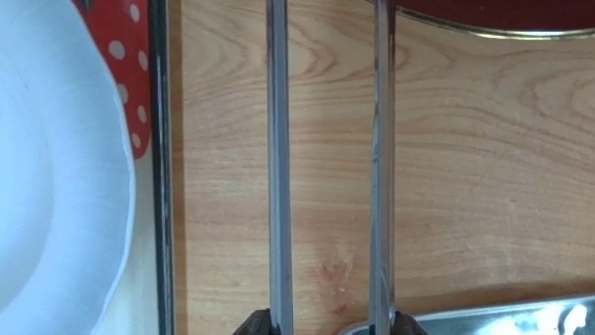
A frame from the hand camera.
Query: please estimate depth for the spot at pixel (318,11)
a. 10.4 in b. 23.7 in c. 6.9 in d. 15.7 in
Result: a.
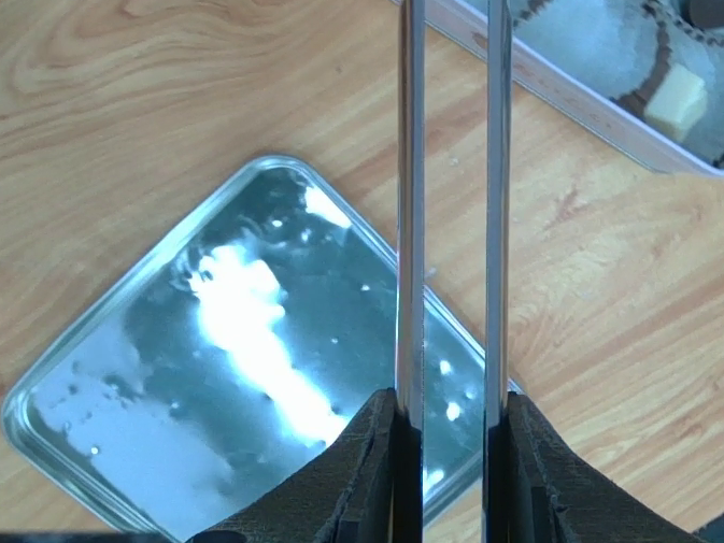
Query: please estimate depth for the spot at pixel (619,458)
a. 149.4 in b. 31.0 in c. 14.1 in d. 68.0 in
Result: c.
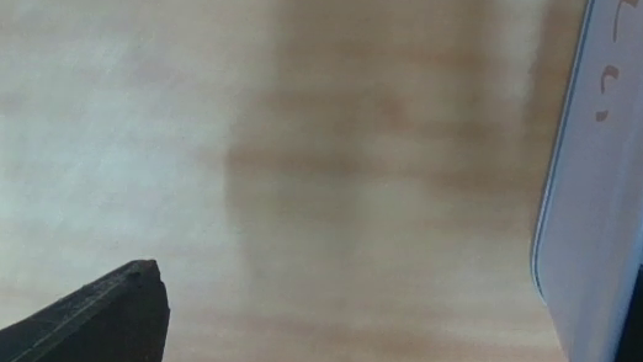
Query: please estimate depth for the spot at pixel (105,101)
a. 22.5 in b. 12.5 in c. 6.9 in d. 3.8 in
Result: c.
